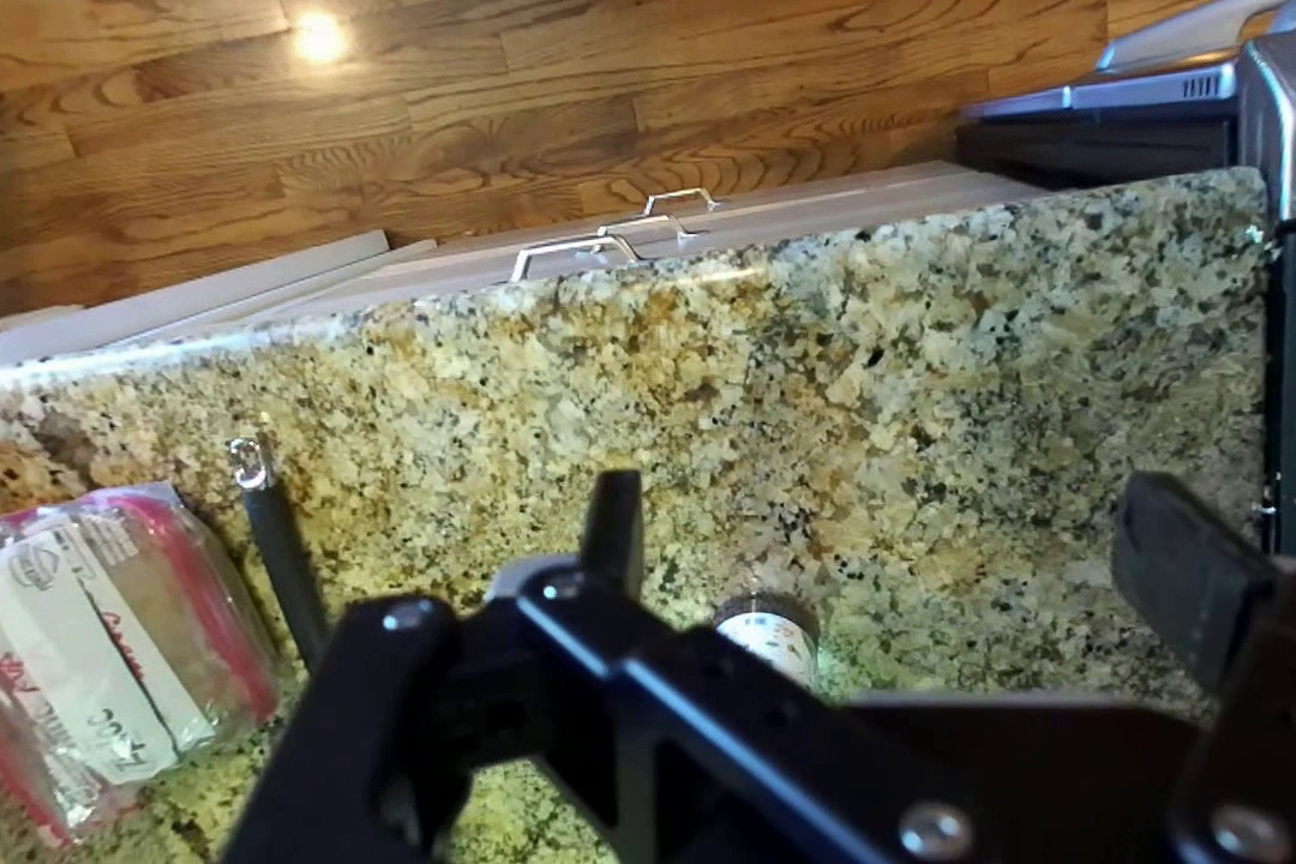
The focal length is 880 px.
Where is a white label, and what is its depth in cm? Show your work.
Pixel: (24, 577)
Opposite edges: (15, 543), (125, 783)
Apparent size = √((125 - 15)² + (783 - 543)²) = 264 px
Actual size ≈ 15.6 cm
Depth = focal length · actual size / apparent size = 880 · 15.6 / 264 = 52.0 cm
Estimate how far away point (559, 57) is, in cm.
136.9
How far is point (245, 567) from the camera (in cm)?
55.0
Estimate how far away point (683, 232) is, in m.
0.830
